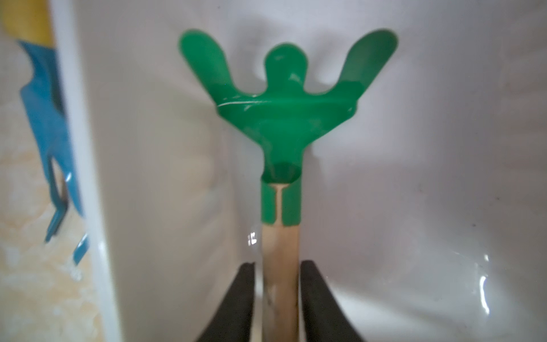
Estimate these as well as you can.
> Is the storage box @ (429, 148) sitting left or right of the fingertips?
right
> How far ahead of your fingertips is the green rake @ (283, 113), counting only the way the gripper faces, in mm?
23
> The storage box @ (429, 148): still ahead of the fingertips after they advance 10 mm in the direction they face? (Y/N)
Y
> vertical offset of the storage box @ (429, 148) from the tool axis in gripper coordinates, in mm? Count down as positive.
-55
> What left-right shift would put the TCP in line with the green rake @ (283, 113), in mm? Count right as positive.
+3
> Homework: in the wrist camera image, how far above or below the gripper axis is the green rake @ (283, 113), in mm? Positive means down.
-71
